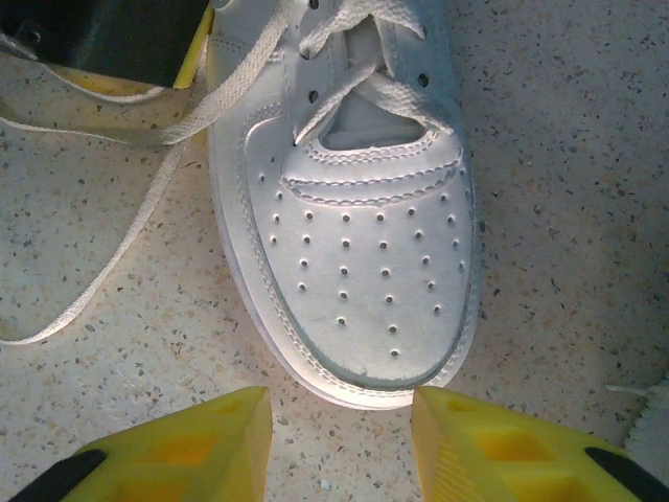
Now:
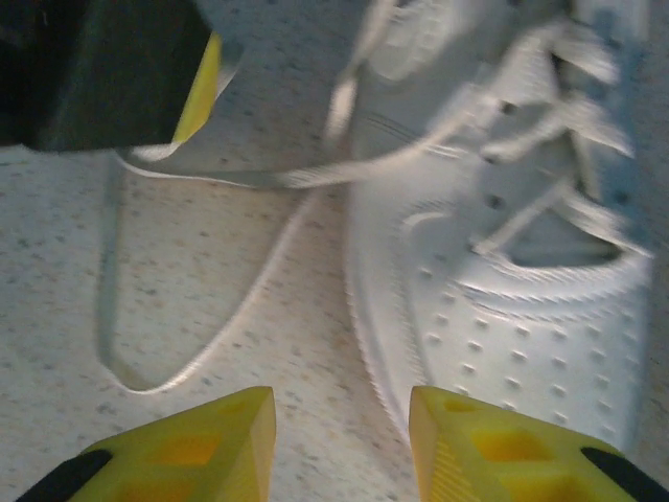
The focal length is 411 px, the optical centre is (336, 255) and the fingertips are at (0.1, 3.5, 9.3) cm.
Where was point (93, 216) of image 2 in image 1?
out of view
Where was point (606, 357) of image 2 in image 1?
[428, 236]
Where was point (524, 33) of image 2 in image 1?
out of view
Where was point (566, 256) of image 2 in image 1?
[378, 140]
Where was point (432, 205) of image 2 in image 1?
[265, 111]
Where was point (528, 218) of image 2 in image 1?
[335, 102]
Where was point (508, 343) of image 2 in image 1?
[334, 231]
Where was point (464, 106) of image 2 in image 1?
[283, 9]
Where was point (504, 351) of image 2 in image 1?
[332, 240]
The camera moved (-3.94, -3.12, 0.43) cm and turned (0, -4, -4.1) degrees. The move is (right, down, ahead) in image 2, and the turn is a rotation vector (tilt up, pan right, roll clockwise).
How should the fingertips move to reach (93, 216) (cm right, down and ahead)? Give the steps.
In image 1: out of view, so can't triangulate
Estimated depth ≈ 19.2 cm
Right of the camera = (x − centre x) × depth / focal length = (93 − 336) × 19.2 / 411 = -11.4 cm
Down from the camera = (y − centre y) × depth / focal length = (216 − 255) × 19.2 / 411 = -1.8 cm
From the fingertips = (right, down, depth) − fingertips = (-11.4, -1.8, 19.2) − (0.1, 3.5, 9.3) = (-11.5, -5.3, 9.9) cm
If I closed now, would that point be between the fingertips? no
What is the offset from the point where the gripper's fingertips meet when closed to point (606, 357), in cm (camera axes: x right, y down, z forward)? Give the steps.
In image 1: (428, 236)
Lens distortion: small
Corrected for the turn = (428, 236) rotated by (0, 4, 4.1) degrees = (460, 243)
Shift in x = 460 − 606 = -146 px
Pixels from centre = 460 − 336 = 124 px
Depth = (focal length × move right − pixels from centre × move ahead) / shift = (411 × (-3.94) − 124 × 0.43) / (-146) = (-1619.34 − 53.32) / (-146) = -1672.66 / (-146) = 11.5 cm
Right of the camera = (x − centre x) × depth / focal length = (606 − 336) × 11.5 / 411 = 7.6 cm
Down from the camera = (y − centre y) × depth / focal length = (357 − 255) × 11.5 / 411 = 2.9 cm
From the fingertips = (right, down, depth) − fingertips = (7.6, 2.9, 11.5) − (0.1, 3.5, 9.3) = (7.5, -0.6, 2.2) cm
If I closed now, would that point be between the fingertips? no
